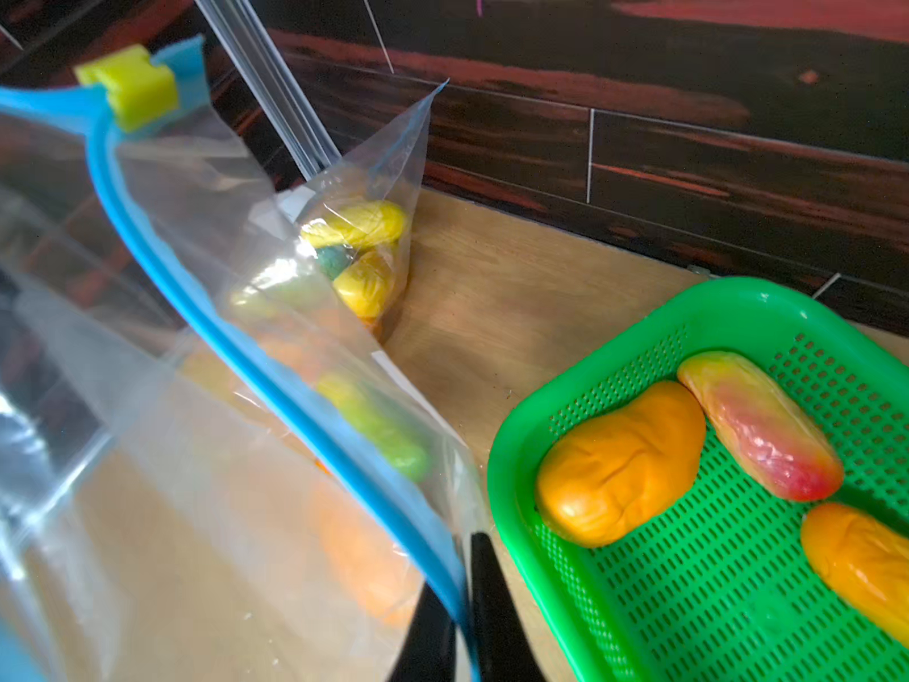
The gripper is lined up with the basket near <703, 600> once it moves 7.0 inches to the right and 7.6 inches down.
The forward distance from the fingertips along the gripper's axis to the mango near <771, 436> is 5.9 inches.
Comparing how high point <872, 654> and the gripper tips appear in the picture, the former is lower.
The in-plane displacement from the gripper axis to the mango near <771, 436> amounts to 8.7 inches to the right and 3.5 inches down.
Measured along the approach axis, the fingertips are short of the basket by 4.2 inches.
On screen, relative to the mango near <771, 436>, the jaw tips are lower.
